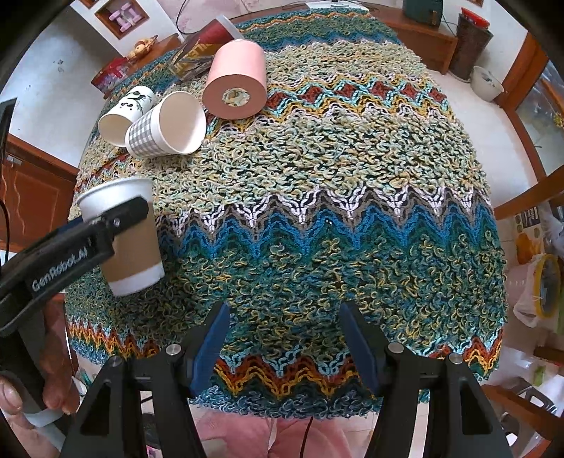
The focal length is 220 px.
[INFO] the spot at pixel (x=249, y=199) range from camera (mm): 186
[INFO] the spot at pixel (x=361, y=268) camera depth (mm): 159
[INFO] farther item, the spot at pixel (x=209, y=140) vs the spot at pixel (x=360, y=288): spot at pixel (x=209, y=140)
[INFO] the spot at pixel (x=249, y=199) distance from the spot at pixel (x=360, y=288) (mm): 119
[INFO] the spot at pixel (x=280, y=260) depth (from camera) (mm): 174
[INFO] range the spot at pixel (x=319, y=400) to the spot at pixel (x=410, y=352) (mm): 120
[INFO] farther item, the spot at pixel (x=319, y=400) vs the spot at pixel (x=410, y=352): spot at pixel (x=319, y=400)
